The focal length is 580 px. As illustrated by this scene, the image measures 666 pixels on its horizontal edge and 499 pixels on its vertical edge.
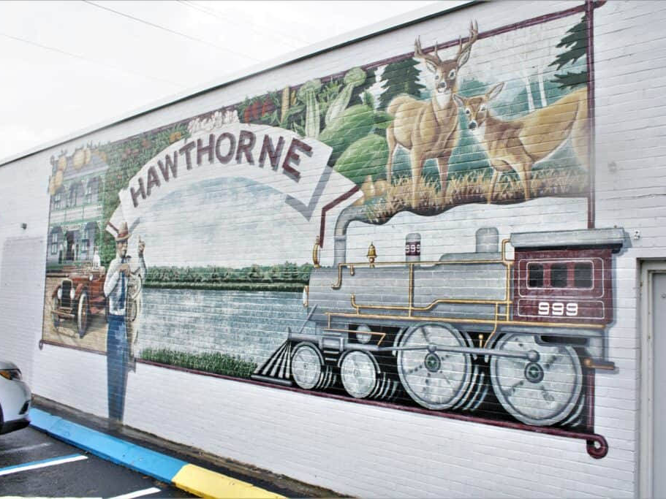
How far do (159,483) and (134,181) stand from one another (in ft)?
17.1

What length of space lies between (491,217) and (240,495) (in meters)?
4.01

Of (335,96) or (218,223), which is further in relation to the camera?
(218,223)

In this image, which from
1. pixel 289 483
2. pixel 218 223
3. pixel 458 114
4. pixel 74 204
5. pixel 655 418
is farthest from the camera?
pixel 74 204

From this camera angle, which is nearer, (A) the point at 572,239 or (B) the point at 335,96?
(A) the point at 572,239

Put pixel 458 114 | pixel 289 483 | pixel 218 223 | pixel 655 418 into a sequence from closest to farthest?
pixel 655 418 → pixel 458 114 → pixel 289 483 → pixel 218 223

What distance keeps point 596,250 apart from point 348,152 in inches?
118

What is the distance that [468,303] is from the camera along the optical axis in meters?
5.62

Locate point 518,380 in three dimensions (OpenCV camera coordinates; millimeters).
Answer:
(1696, 1194, 5249)

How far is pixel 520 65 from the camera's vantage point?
17.8 feet

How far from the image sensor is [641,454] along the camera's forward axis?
4.64m

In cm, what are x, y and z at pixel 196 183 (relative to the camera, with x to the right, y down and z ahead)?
(-206, -101, 878)

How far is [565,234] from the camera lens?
5.03m

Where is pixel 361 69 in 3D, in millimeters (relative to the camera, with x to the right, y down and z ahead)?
(333, -2100, 6721)

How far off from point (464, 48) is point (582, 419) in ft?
12.1

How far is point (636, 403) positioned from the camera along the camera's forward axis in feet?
15.1

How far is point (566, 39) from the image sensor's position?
514 cm

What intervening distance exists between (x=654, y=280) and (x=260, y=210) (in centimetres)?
476

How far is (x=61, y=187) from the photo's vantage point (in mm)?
12059

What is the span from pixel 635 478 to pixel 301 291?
399 cm

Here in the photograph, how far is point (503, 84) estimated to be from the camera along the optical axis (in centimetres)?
554

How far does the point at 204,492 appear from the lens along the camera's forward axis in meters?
6.49

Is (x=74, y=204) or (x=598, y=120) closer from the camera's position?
(x=598, y=120)
